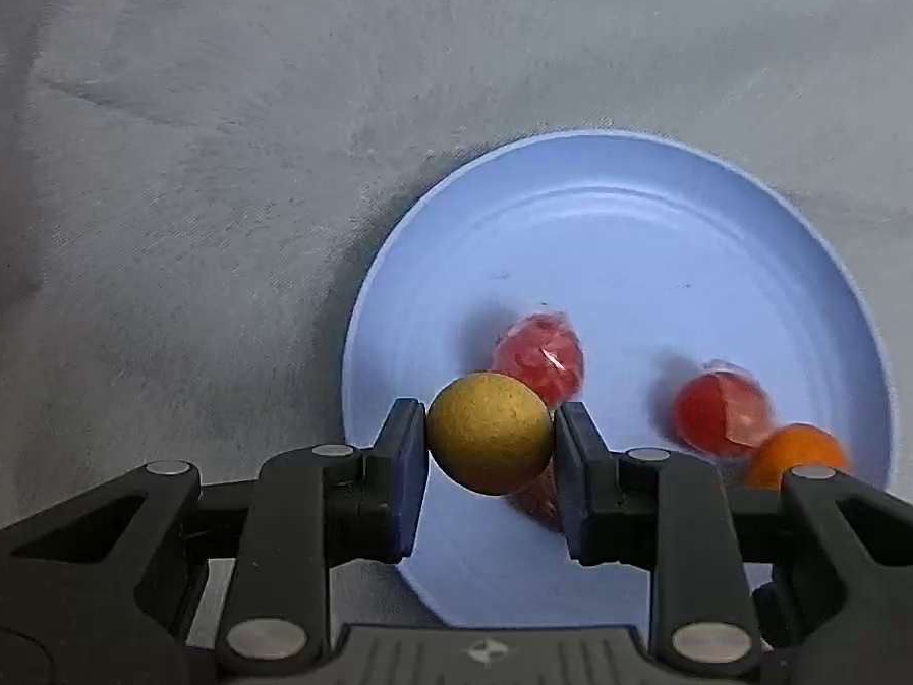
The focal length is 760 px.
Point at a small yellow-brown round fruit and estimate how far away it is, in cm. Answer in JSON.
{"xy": [492, 432], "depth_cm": 12.9}
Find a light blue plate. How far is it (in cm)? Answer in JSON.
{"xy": [619, 218], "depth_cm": 27.8}
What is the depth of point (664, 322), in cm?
26.6
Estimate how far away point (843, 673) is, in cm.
5.2
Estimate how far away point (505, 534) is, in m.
0.223
